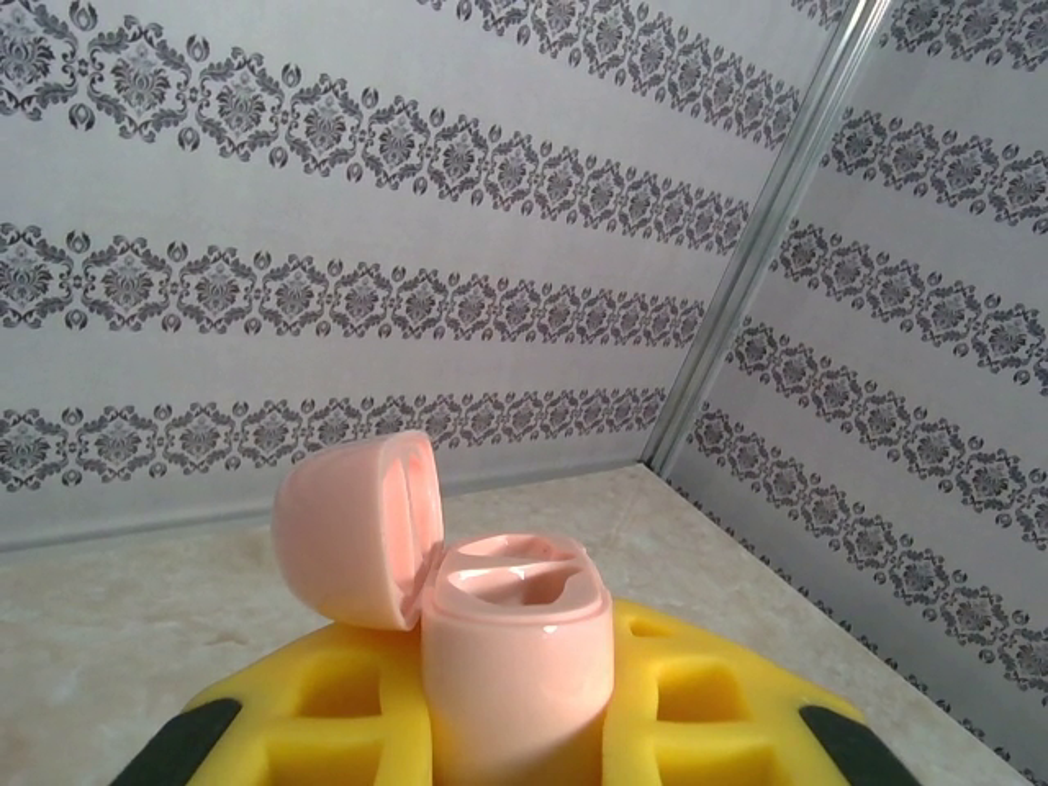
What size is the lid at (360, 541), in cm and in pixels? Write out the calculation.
True size ~ 2.0 cm
Opposite edges: (344, 444), (375, 627)
Size in pixels = sqrt((375 - 344)**2 + (627 - 444)**2) = 186 px
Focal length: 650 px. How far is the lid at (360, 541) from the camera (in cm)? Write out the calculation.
Depth = focal length * true size / size in pixels = 650 * 2.0 / 186 = 7.0 cm
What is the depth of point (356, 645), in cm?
7.3
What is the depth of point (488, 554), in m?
0.089
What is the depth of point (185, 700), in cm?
41.1
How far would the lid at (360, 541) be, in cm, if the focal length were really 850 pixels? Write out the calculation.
Depth = focal length * true size / size in pixels = 850 * 2.0 / 186 = 9.1 cm
